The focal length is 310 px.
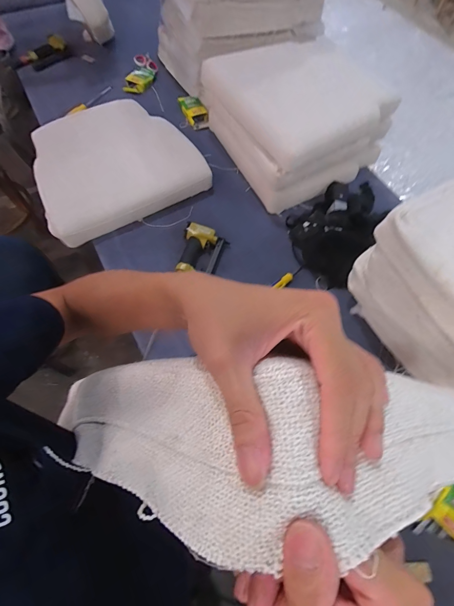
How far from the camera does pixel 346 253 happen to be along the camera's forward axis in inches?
36.05

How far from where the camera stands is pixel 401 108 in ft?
5.33

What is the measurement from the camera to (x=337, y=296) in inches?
36.48

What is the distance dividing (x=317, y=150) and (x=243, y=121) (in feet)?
0.91

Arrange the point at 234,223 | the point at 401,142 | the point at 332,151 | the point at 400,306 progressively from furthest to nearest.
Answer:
the point at 401,142
the point at 234,223
the point at 332,151
the point at 400,306

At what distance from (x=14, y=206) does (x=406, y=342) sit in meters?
2.45

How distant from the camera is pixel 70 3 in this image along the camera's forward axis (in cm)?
120.8

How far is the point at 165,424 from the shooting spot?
20.7 centimetres

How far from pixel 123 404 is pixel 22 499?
9.0 cm

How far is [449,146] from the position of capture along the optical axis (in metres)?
1.56

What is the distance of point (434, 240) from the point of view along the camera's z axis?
587 millimetres

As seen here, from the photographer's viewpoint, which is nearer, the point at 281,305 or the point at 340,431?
the point at 340,431

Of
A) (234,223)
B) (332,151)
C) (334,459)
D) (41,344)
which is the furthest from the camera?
(234,223)

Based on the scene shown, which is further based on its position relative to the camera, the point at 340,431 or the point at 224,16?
the point at 224,16

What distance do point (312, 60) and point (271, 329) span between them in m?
1.22

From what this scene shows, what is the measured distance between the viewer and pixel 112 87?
1.37m

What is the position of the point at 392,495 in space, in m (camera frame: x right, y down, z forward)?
(0.089, 0.103, 0.167)

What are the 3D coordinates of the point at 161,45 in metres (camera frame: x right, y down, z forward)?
(-0.311, -1.222, 1.478)

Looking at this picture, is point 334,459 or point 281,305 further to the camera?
point 281,305

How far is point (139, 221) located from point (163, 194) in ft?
0.40

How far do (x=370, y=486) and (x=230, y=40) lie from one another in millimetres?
1372

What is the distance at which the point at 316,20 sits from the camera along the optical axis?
1228 millimetres

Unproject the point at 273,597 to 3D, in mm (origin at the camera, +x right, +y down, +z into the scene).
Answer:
(23, 147, 155)
